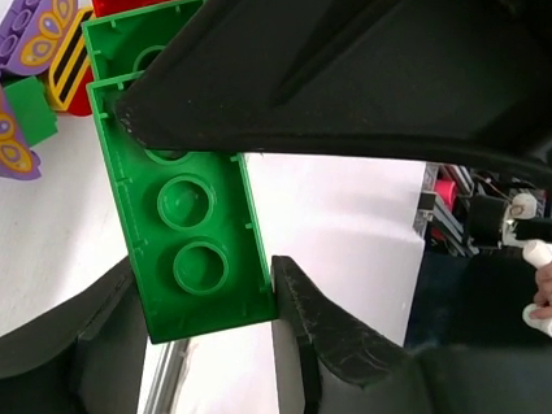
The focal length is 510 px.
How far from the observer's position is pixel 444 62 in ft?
0.318

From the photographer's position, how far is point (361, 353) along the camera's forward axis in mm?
78

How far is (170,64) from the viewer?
105mm

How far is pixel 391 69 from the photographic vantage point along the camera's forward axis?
98 mm

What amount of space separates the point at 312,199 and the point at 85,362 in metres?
0.500

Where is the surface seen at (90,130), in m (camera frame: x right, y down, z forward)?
(-0.117, -0.048, 0.313)

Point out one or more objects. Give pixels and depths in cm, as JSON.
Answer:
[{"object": "green brick", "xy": [191, 225], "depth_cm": 12.0}]

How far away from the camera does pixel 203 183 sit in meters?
0.119

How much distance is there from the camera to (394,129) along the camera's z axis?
0.102 m

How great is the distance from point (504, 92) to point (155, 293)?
87mm

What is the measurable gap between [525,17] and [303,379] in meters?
0.072

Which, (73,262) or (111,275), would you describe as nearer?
(111,275)

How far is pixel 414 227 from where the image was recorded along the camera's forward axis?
912 millimetres

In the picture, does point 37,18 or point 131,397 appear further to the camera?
point 37,18

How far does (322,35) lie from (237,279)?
0.061 metres

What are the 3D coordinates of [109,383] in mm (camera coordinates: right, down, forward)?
(-31, 33, 92)

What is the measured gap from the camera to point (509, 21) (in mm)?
94

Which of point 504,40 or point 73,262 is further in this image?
point 73,262
